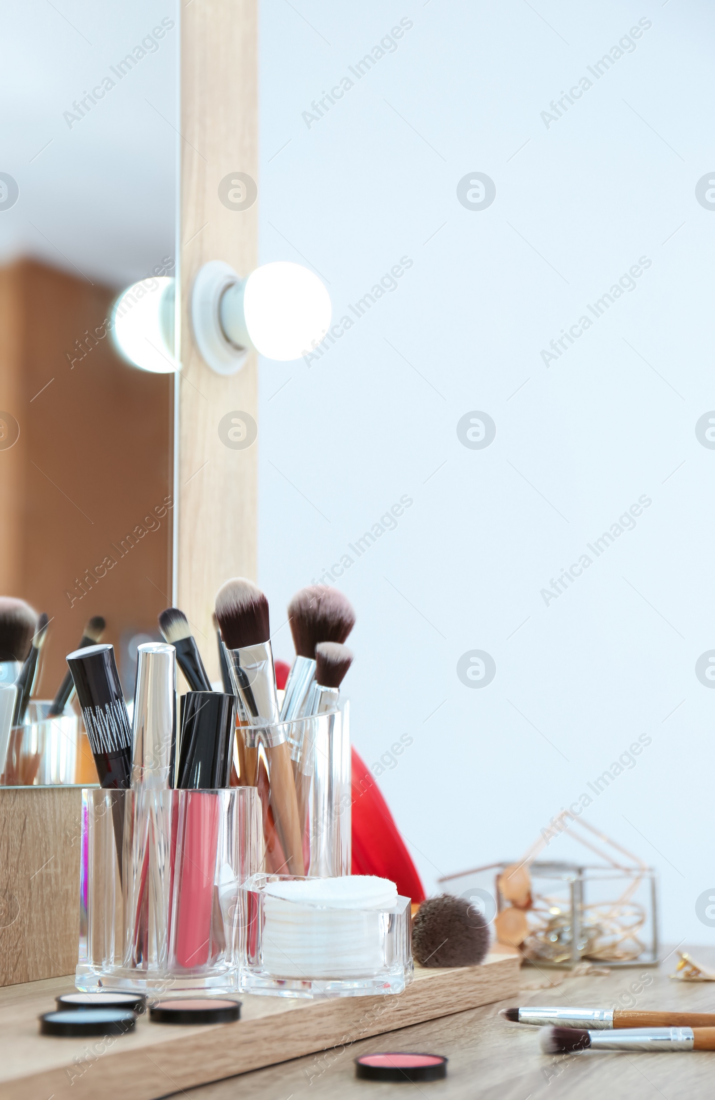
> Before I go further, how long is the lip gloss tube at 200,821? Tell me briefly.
Maybe 11.1 centimeters.
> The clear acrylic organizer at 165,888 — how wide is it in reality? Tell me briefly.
Somewhere near 8.3 centimeters.
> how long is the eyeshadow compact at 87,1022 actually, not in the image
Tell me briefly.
3.4 centimeters.
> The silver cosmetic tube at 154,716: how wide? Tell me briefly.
1.6 centimeters wide.
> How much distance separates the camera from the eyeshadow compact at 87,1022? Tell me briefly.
Around 56.4 centimeters.
